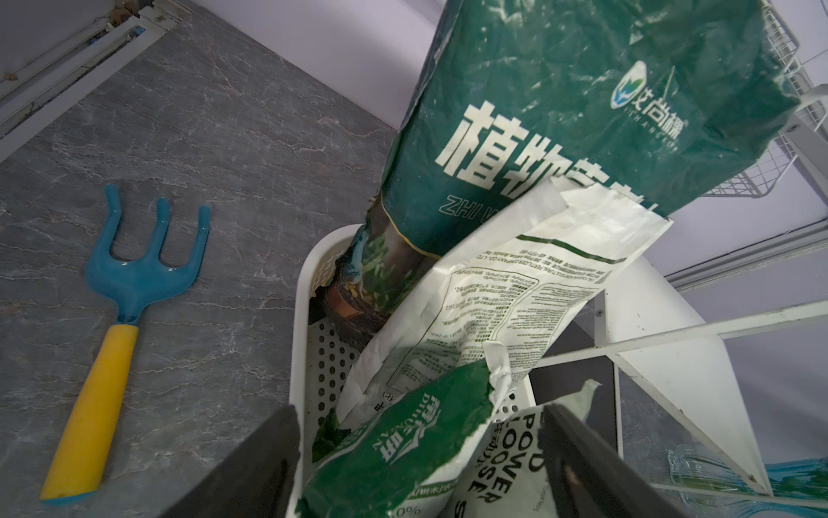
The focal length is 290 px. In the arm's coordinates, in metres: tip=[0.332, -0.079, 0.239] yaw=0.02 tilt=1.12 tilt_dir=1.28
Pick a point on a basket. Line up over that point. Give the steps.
Basket: pixel (304, 277)
Going straight down, the gripper lands at: (283, 441)
Error right in the picture ~ -0.025 m (as if seen from straight overhead; perspective puts the point's pixel right of the landing spot)
Error up in the picture ~ 0.104 m
Picture right, in the arm's axes = (cos(yaw), sin(yaw)) = (cos(0.02), sin(0.02)) = (1.000, 0.020)
Picture up, in the arm's axes = (-sin(yaw), cos(yaw)) = (-0.020, 1.000)
Move = error right * picture right + error up * picture up = -0.025 * (1.000, 0.020) + 0.104 * (-0.020, 1.000) = (-0.027, 0.103) m
Target = tip + move = (0.332, -0.079) + (-0.027, 0.103) = (0.305, 0.024) m
Distance to move = sqrt((-0.027)**2 + 0.103**2) = 0.106 m
Already lined up (within 0.02 m)? 0.106 >= 0.02, so no
